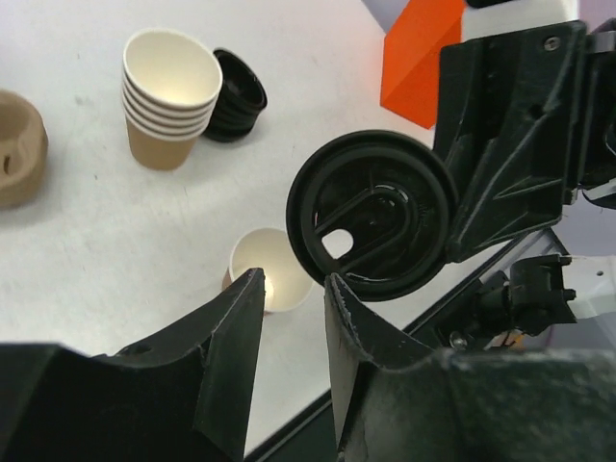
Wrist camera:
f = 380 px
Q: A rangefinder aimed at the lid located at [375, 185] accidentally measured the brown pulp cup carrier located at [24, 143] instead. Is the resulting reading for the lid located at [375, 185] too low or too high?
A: Too high.
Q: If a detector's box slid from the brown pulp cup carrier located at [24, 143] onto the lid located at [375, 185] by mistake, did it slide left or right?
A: Right.
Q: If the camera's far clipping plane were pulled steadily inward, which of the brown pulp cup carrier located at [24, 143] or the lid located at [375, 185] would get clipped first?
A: The brown pulp cup carrier.
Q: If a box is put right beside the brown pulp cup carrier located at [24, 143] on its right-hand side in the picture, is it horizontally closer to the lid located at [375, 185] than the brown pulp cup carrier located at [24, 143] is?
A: Yes.
